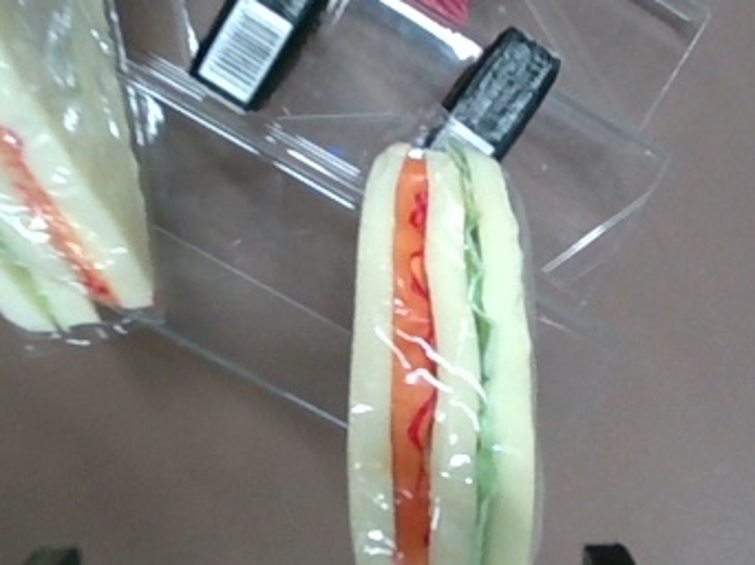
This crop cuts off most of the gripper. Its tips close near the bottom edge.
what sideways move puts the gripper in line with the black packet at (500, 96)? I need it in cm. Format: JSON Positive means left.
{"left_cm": -4.7}

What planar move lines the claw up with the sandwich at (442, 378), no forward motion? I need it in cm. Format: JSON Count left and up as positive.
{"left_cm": -2.3, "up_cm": 1.1}

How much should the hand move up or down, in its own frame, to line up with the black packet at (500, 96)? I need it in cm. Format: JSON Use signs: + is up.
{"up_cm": 9.3}

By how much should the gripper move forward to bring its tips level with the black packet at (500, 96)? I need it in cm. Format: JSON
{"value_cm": 16.3}

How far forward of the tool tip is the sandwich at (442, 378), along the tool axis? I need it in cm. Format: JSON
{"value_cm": 8.1}

